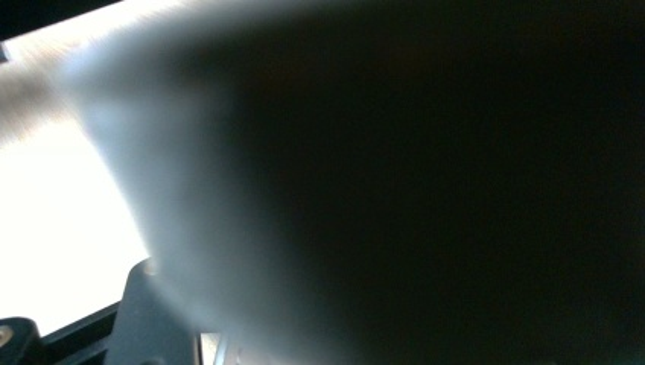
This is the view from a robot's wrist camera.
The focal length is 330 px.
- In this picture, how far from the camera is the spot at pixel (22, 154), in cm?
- approx. 19.3 cm
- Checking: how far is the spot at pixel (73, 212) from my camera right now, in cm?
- approx. 16.3 cm
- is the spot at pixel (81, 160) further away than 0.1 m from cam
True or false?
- true
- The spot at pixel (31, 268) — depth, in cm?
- approx. 14.3 cm
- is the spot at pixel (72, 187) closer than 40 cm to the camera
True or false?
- true
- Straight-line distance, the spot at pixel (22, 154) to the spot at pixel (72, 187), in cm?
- approx. 5.1 cm
